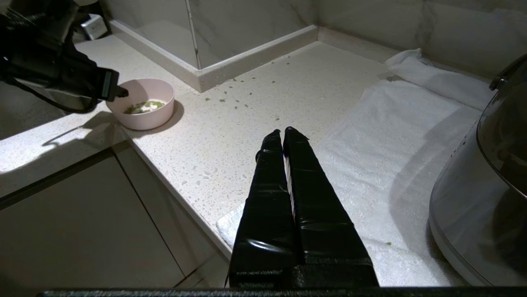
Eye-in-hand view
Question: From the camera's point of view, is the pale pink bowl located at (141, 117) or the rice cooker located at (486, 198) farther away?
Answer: The pale pink bowl

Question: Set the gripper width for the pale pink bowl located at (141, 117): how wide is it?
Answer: 11.8 cm

